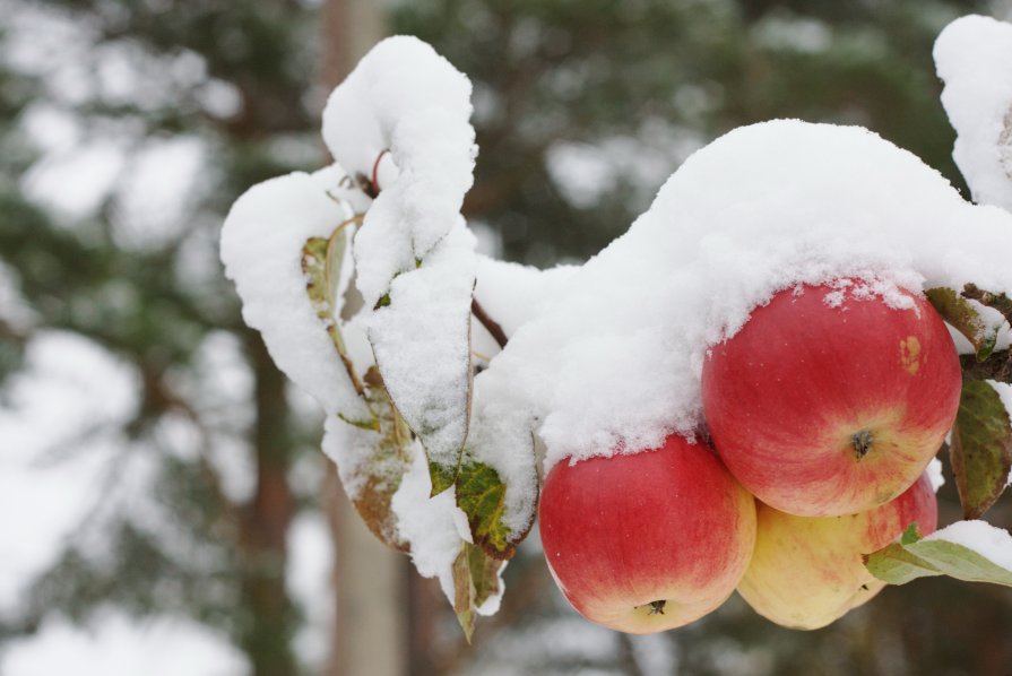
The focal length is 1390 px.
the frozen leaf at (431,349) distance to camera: 39.6 cm
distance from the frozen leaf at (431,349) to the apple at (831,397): 11.7 cm
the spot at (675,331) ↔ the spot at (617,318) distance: 1.9 cm
